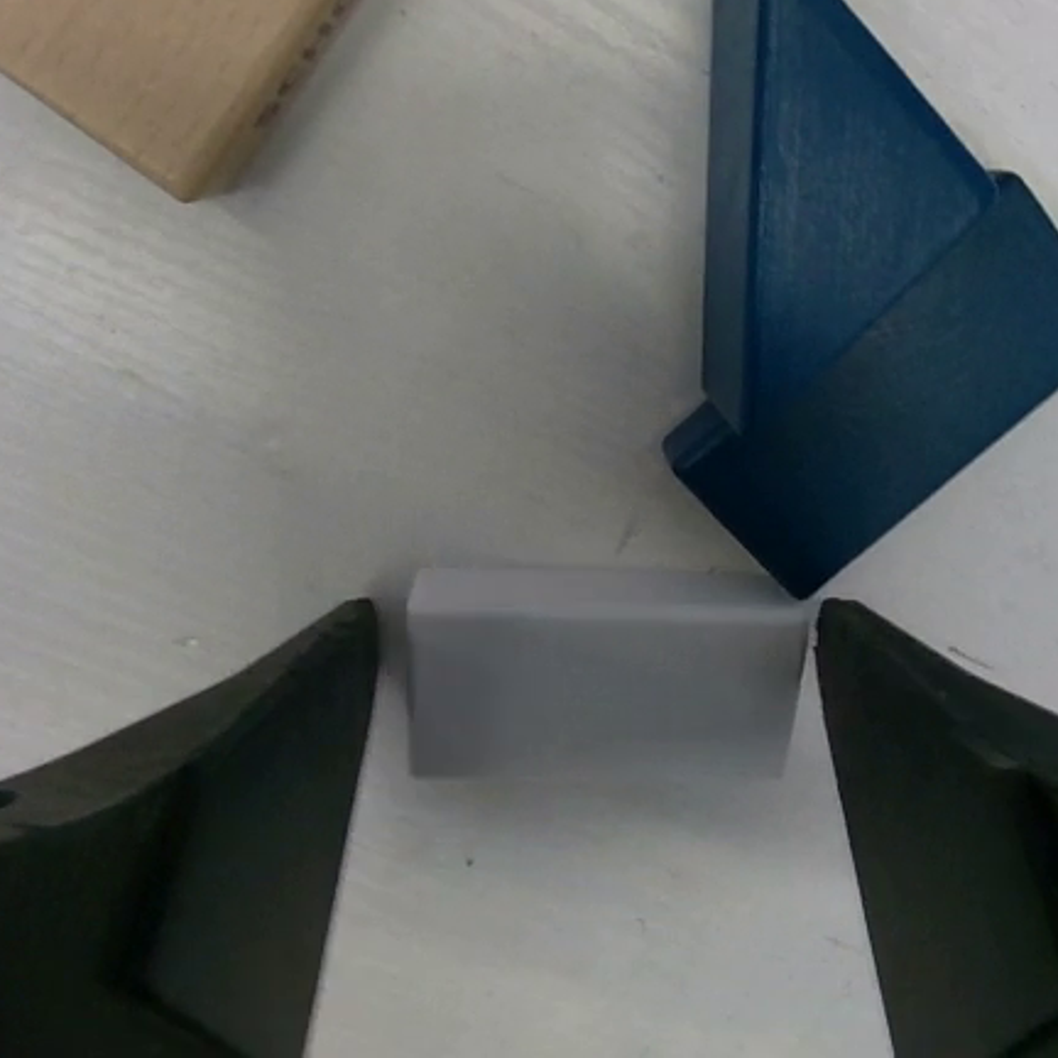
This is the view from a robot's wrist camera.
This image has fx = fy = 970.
Q: Dragging the dark blue wooden block near column 900, row 300 to the right in the image: toward the centre or away from the centre?
A: away from the centre
Q: Pick the item nearer the photo's right edge: the white block near column 552, row 672 or the dark blue wooden block near column 900, row 300?
A: the dark blue wooden block
